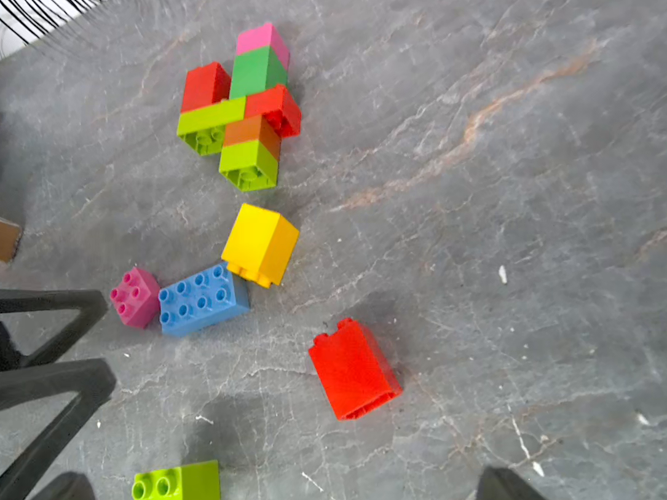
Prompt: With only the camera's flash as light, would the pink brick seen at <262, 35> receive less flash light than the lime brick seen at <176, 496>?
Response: yes

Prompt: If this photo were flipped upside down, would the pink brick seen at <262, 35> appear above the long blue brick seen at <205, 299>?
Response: no

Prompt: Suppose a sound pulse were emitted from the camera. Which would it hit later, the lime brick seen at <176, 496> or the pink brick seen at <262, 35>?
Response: the pink brick

